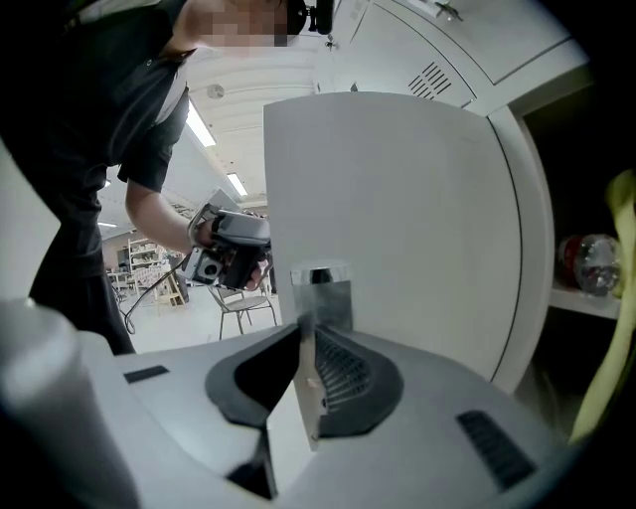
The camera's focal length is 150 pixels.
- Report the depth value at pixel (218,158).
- 248 cm
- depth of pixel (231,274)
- 20 cm
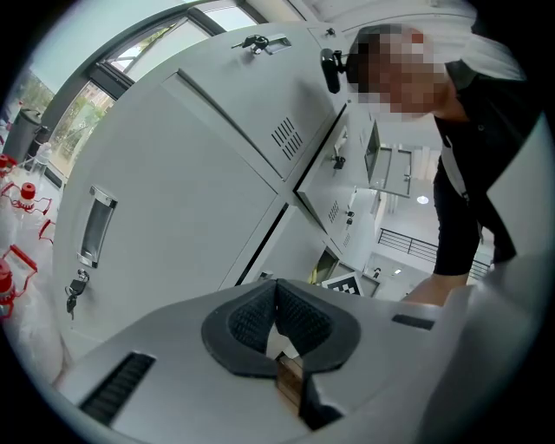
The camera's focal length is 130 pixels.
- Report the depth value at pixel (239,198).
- 21 cm
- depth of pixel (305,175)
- 30 cm
